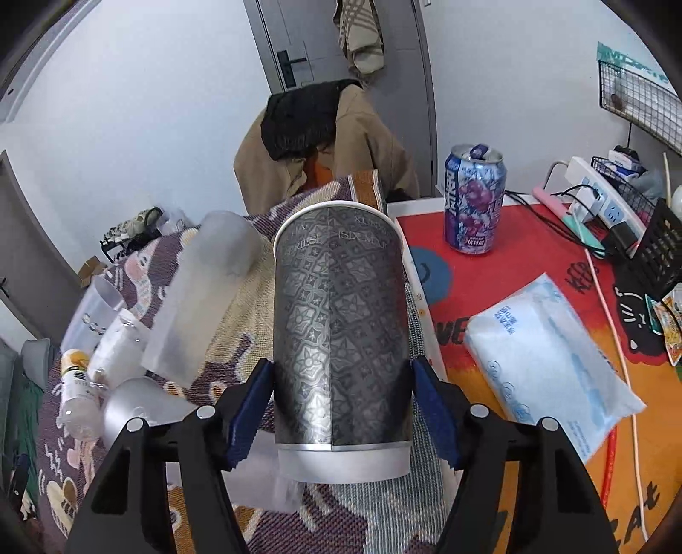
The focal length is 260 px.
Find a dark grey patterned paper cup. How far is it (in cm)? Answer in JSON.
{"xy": [342, 333], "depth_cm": 9.9}
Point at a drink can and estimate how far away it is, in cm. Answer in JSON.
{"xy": [474, 170], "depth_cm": 19.6}
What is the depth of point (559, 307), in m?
0.115
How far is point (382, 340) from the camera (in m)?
0.102
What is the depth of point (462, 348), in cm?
20.4
